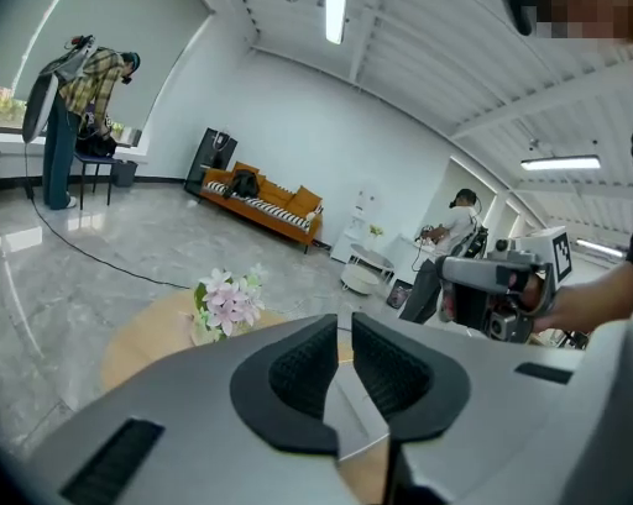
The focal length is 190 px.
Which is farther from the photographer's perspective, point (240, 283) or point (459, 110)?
point (459, 110)

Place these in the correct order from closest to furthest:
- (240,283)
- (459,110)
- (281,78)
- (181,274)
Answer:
(240,283)
(181,274)
(459,110)
(281,78)

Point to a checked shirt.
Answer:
(92,75)

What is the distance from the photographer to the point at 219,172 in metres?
2.40

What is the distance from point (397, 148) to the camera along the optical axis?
2.53 meters

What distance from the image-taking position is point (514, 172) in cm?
208.1

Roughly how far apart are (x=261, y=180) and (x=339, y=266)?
5.565 feet

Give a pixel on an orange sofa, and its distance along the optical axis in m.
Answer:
(262, 201), 2.431 m

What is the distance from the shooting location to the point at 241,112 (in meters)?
2.48

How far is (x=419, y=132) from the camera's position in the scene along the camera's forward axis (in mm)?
2401

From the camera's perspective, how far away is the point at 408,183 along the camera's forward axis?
270.0 cm

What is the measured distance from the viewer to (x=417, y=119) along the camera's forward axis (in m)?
2.23

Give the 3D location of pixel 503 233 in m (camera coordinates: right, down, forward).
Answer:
(4.223, -0.284, 2.971)

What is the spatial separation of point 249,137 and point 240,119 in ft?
1.21

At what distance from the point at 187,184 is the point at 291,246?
1898 mm

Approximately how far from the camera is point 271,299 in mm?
1445

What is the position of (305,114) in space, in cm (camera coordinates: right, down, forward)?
(-23.0, -215.1, 245.8)

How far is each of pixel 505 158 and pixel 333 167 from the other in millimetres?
3068

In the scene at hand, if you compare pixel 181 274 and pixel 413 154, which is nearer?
pixel 181 274
